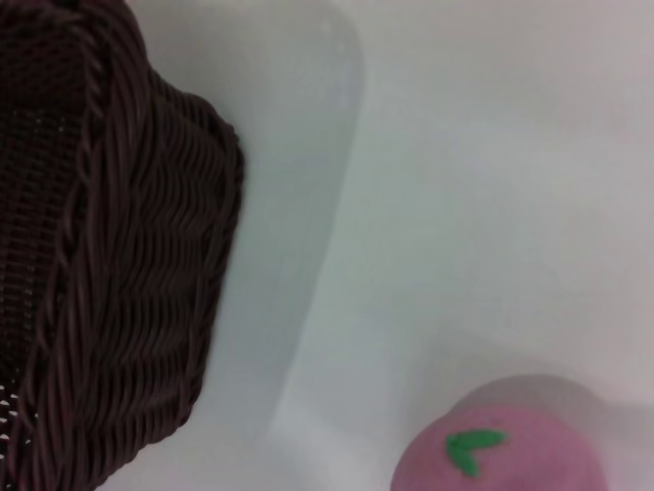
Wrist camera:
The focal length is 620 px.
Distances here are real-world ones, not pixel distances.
Can you estimate how far pixel (x=353, y=420) is from pixel (x=336, y=49)?
about 19.1 centimetres
What is the depth value of pixel (x=336, y=49)?
about 32.8 centimetres
Work out how far pixel (x=473, y=362) is from the camera's viewpoint.
about 28.4 centimetres
What's the range from the camera to pixel (x=515, y=152)?
about 28.3 centimetres
Say the depth of pixel (x=502, y=319).
about 28.0 centimetres
how far away is pixel (x=540, y=240) from the camera in this shot
about 27.6 centimetres
Depth to pixel (x=346, y=337), please.
about 31.1 centimetres
